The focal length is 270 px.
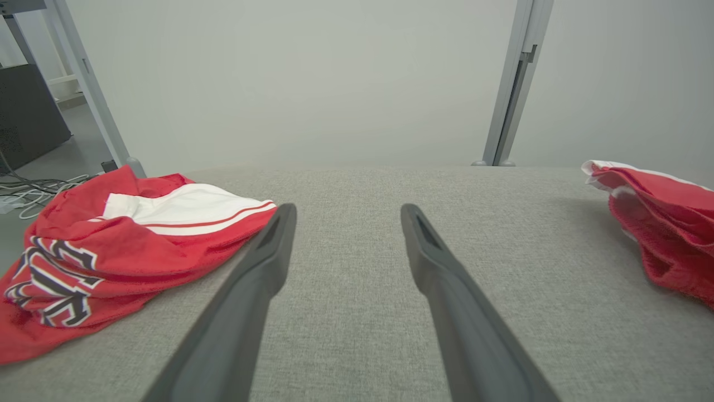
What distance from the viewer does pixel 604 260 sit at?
0.705 feet

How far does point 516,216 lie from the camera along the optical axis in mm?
271

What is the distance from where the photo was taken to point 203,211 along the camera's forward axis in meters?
0.262

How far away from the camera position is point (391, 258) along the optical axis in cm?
23.0

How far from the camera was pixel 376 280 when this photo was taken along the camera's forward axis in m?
0.211

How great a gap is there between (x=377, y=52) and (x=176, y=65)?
0.461m

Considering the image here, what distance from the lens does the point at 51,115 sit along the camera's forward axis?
57.20 inches

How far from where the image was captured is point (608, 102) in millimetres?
572

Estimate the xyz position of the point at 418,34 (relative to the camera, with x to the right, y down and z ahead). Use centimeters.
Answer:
(12.7, -32.4, 54.2)

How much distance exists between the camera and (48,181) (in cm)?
113.5

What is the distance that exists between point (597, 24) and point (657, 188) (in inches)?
19.56

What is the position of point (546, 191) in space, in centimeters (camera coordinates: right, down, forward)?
(22.5, -0.5, 31.6)

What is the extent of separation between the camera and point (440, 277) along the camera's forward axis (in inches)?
2.80

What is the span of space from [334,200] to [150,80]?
25.09 inches

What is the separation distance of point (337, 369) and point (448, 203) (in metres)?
0.201

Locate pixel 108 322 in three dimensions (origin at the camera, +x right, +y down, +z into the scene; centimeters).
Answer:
(-17.8, 9.2, 18.9)

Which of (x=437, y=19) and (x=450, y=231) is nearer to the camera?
(x=450, y=231)

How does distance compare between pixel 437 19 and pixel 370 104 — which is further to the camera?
pixel 370 104

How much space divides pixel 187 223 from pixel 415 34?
53.4 cm

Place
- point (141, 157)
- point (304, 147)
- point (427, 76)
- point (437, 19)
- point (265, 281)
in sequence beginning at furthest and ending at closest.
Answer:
point (141, 157)
point (304, 147)
point (427, 76)
point (437, 19)
point (265, 281)

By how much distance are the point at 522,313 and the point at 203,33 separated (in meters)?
0.729

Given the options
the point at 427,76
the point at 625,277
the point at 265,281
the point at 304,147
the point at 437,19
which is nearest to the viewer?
the point at 265,281

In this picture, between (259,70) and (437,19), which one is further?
(259,70)
